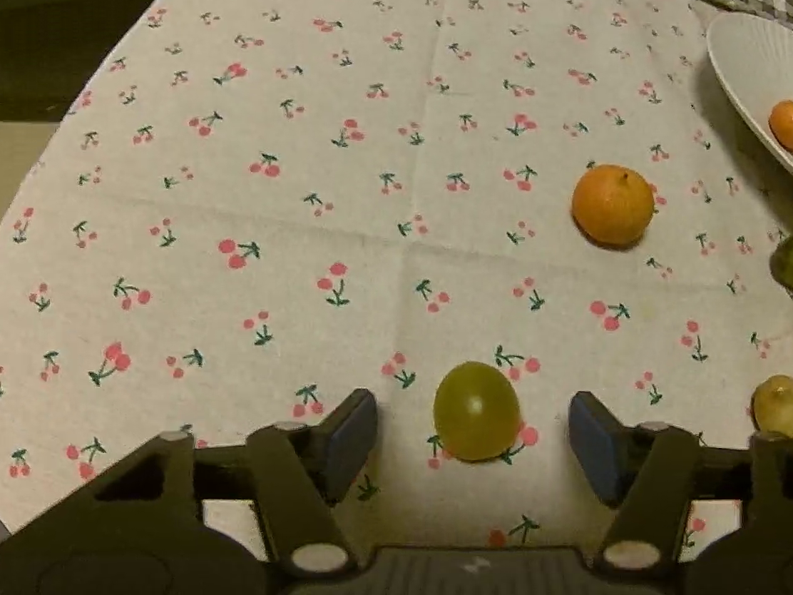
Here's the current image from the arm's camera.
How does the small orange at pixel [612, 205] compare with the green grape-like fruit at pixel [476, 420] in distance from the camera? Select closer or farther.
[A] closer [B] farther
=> B
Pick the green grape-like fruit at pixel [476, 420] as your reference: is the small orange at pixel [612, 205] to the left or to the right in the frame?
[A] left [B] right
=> B
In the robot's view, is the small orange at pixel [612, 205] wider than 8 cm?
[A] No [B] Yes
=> A
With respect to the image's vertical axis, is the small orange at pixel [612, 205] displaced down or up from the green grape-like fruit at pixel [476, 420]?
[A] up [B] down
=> A
